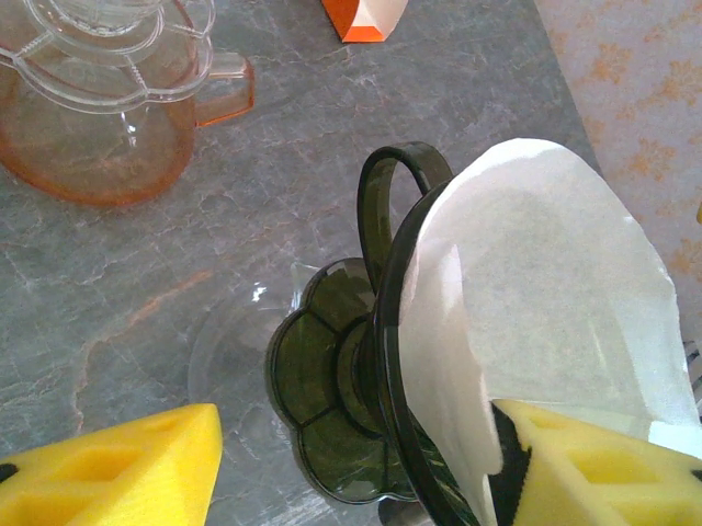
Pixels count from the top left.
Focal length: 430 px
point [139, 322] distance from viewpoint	9.2 inches
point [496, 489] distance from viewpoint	2.9 inches
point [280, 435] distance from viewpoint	10.2 inches
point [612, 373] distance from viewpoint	5.2 inches
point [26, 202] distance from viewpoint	8.7 inches
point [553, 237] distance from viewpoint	5.2 inches
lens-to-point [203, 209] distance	10.6 inches
